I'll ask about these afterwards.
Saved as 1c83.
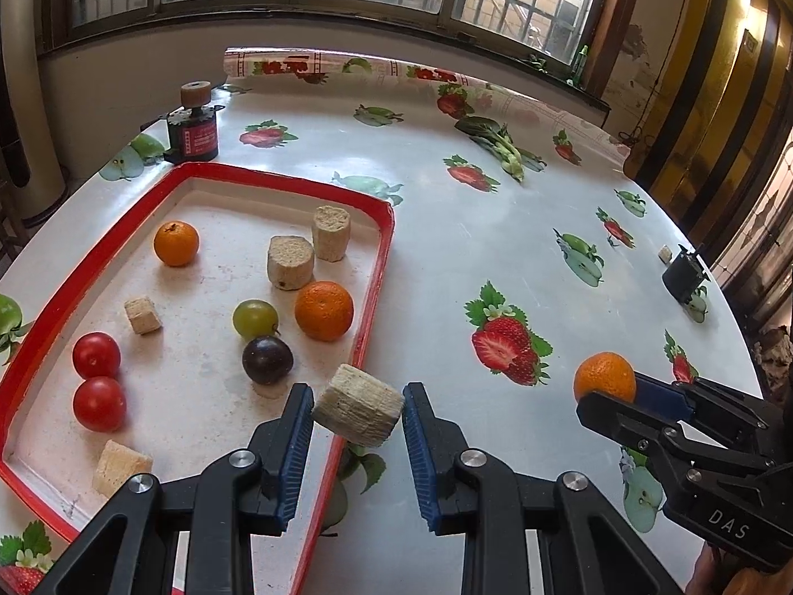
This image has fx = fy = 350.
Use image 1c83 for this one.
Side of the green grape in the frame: left.
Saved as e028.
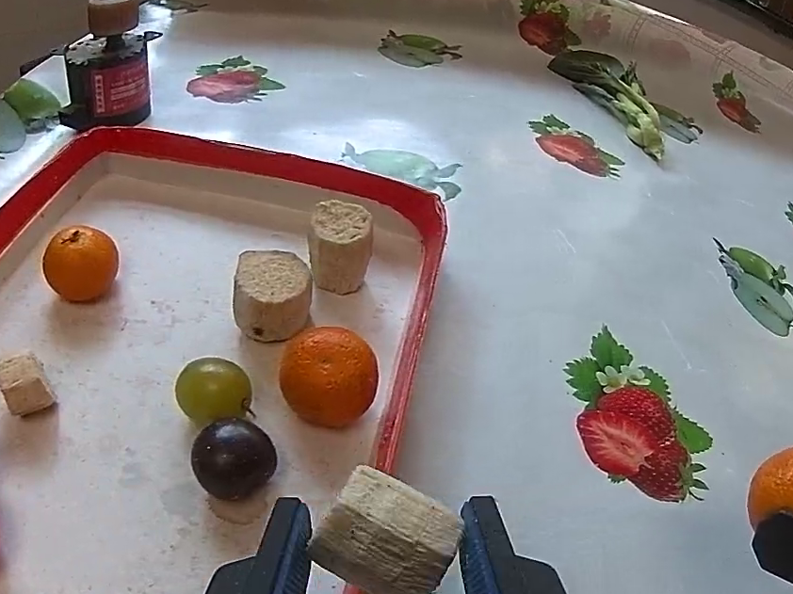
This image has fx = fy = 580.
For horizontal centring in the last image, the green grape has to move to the right.
